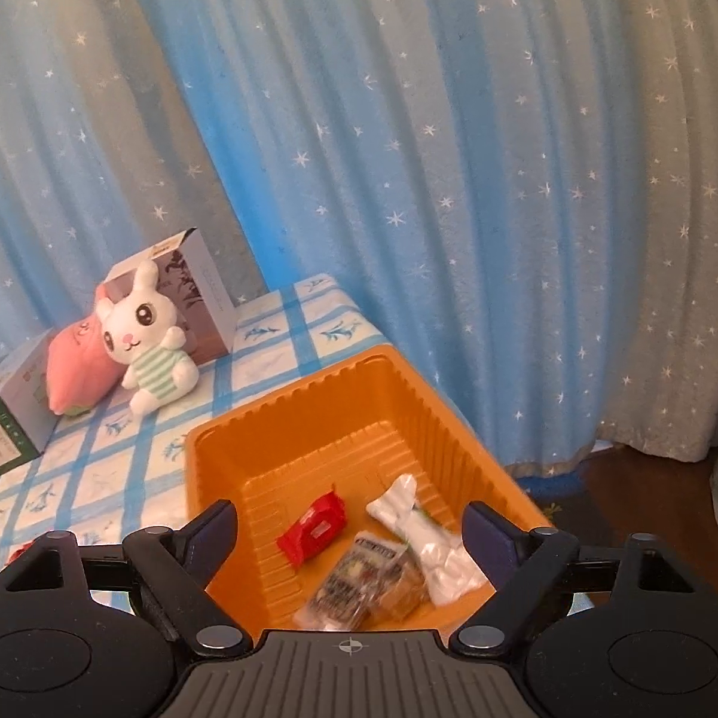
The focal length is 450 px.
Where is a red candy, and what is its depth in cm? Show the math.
Position in the image: (315, 529)
Edge pixels: (286, 558), (344, 501)
Size in the image = √((344 − 286)² + (558 − 501)²) = 81 px
True size ≈ 6.5 cm
Distance = focal length × true size ÷ size in the image = 450 × 6.5 ÷ 81 = 36.1 cm
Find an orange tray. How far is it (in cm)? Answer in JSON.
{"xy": [256, 442], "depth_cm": 42.9}
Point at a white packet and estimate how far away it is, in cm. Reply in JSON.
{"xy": [426, 538], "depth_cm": 30.2}
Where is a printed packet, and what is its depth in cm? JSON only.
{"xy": [351, 583], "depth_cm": 29.3}
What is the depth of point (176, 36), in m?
0.560
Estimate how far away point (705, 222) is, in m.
0.689
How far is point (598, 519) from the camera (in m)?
1.068
